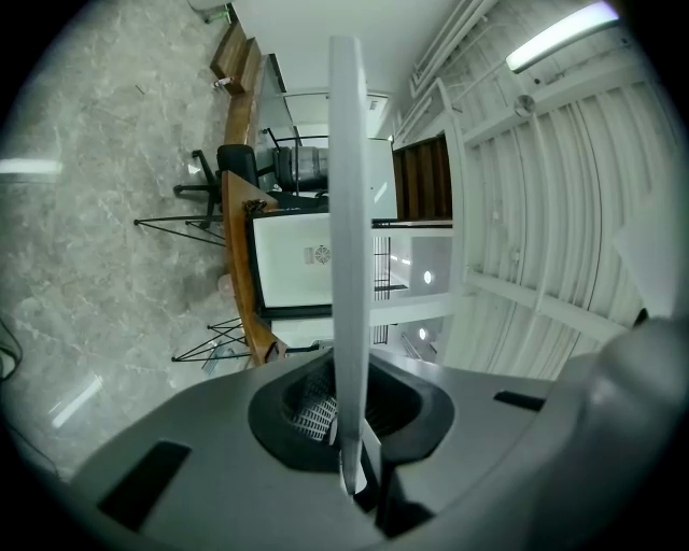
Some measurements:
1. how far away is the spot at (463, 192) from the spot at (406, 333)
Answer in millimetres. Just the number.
3438
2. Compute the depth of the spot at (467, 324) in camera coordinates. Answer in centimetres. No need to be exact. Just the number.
177
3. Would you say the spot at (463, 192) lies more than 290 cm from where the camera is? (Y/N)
N
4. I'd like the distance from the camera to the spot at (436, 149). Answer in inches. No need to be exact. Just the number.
69
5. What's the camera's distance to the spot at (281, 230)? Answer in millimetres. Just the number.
788
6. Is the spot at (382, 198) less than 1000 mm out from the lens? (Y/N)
N
